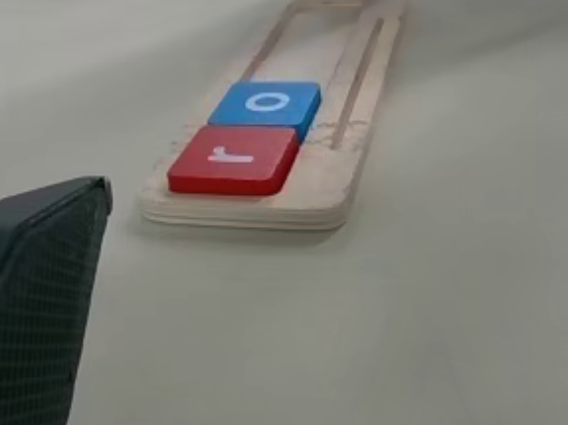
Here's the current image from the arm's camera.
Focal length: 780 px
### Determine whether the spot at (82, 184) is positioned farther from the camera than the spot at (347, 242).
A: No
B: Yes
A: No

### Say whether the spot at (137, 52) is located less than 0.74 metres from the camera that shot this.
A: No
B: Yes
B: Yes

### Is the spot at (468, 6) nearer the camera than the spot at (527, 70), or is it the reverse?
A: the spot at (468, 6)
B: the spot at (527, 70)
B: the spot at (527, 70)

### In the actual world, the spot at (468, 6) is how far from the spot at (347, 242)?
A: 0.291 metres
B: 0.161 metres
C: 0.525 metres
B: 0.161 metres

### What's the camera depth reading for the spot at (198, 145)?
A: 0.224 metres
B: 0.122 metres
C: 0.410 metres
A: 0.224 metres

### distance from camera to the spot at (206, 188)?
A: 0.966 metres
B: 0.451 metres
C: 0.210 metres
C: 0.210 metres

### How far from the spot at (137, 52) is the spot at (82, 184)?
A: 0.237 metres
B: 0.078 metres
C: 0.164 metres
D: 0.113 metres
A: 0.237 metres

